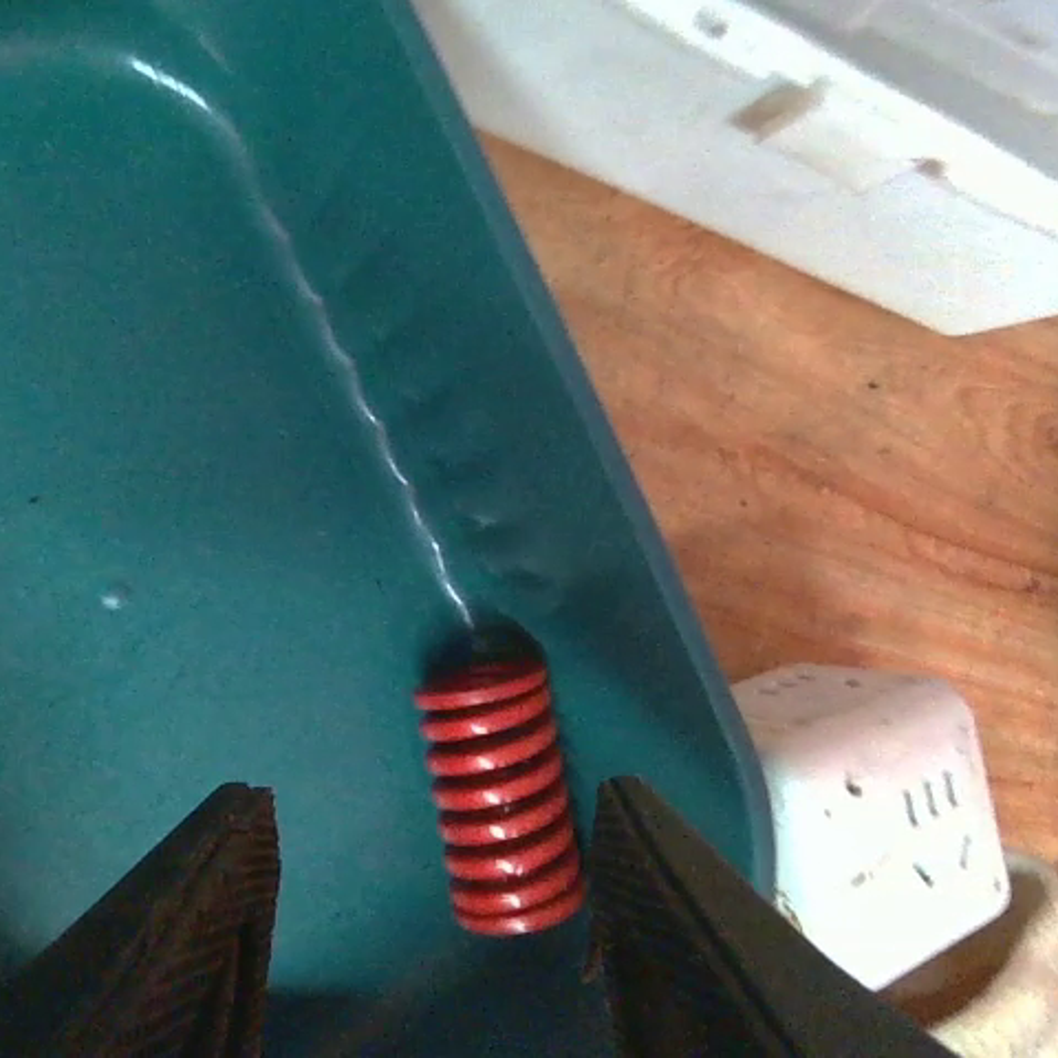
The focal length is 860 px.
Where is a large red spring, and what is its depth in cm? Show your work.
Position in the image: (488, 715)
Opposite edges: (477, 664), (525, 931)
Size in the image = √((525 − 477)² + (931 − 664)²) = 271 px
True size ≈ 5.6 cm
Distance from the camera = focal length × true size / size in the image = 860 × 5.6 / 271 = 17.8 cm
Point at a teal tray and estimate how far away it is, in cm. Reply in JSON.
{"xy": [159, 386], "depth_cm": 18.1}
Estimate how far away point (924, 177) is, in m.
0.190
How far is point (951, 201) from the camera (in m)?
0.198
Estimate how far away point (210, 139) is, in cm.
18.3
